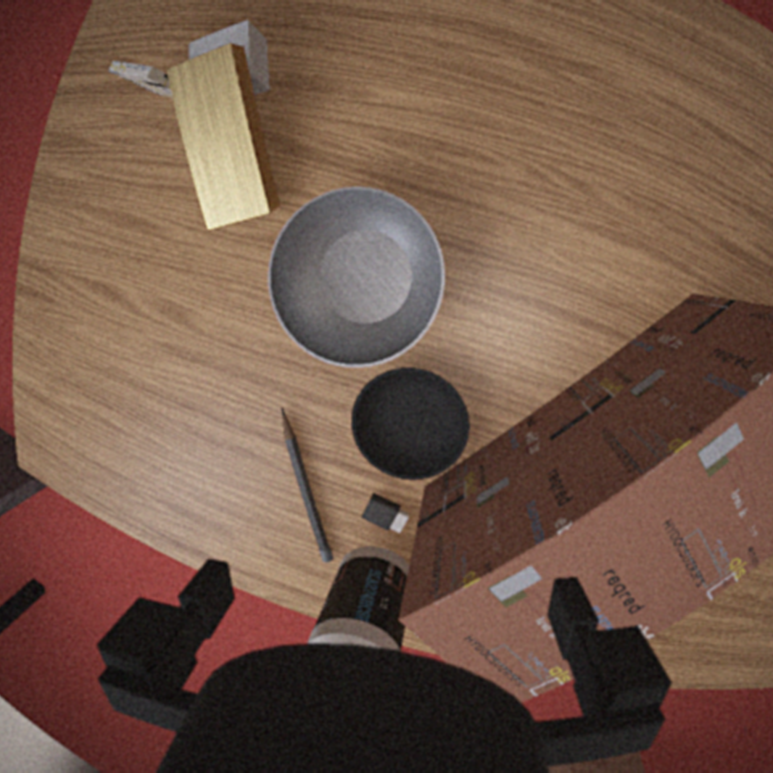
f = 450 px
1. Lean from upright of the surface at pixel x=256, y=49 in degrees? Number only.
1
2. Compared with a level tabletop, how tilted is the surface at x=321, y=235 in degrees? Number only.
40
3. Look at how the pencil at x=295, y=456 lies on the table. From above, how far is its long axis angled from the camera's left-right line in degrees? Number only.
78
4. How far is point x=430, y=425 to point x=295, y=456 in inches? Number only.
4
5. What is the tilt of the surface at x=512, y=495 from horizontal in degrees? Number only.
90
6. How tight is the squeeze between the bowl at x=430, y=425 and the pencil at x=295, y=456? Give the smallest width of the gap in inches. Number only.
2
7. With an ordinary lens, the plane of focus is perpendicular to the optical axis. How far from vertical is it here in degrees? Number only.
72
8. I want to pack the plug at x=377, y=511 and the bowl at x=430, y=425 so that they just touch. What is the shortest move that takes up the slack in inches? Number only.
1
